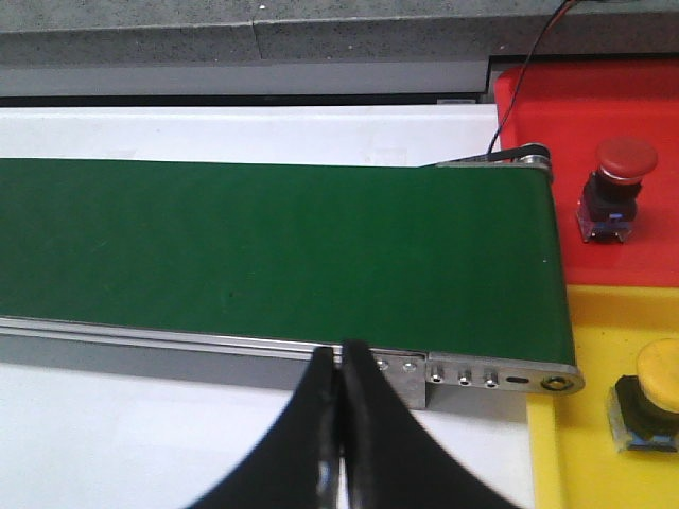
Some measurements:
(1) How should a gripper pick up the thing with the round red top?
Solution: Grip its sides, without pressing the top
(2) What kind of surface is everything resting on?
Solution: A plain white tabletop
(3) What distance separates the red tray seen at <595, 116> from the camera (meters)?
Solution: around 0.494 metres
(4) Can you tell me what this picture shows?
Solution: A green conveyor belt with a metal frame sits beside a red tray and a yellow tray, each holding a push button with a matching coloured top.
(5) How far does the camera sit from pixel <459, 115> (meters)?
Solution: around 0.523 metres
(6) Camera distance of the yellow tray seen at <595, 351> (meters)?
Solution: around 0.346 metres
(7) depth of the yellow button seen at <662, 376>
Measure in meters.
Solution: around 0.255 metres
